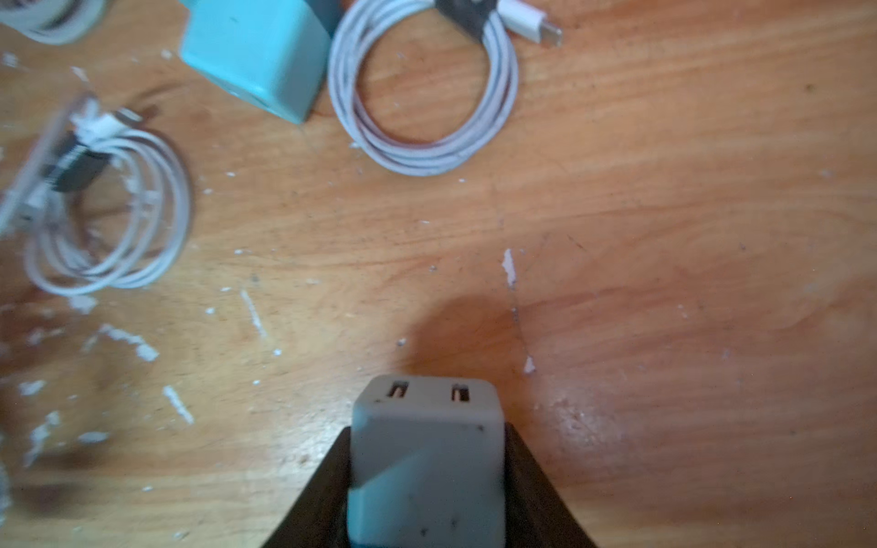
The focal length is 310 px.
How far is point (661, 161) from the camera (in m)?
0.106
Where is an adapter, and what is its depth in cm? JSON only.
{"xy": [427, 430], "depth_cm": 7.1}
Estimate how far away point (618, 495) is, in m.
0.106
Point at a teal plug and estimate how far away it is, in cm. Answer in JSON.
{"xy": [257, 44], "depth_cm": 10.2}
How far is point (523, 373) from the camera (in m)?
0.112
